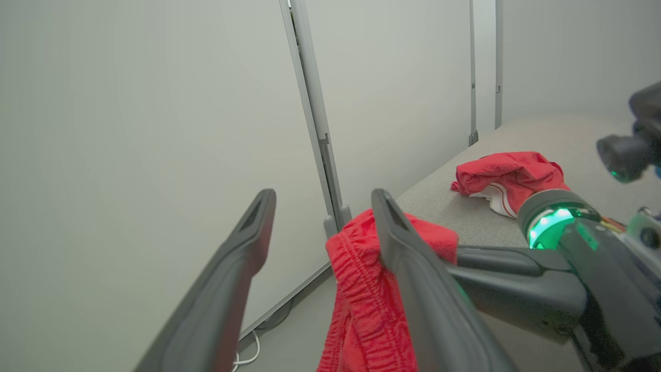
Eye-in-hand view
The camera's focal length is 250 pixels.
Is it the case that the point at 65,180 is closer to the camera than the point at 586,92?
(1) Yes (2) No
1
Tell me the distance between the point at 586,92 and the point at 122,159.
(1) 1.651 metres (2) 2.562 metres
1
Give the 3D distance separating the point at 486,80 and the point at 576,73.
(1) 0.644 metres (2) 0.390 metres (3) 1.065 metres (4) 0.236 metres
2
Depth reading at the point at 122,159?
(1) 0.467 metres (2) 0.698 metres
1
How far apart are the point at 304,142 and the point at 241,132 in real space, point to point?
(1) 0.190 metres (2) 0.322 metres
1
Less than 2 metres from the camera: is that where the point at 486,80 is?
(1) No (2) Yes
2
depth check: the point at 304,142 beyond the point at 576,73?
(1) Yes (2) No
2
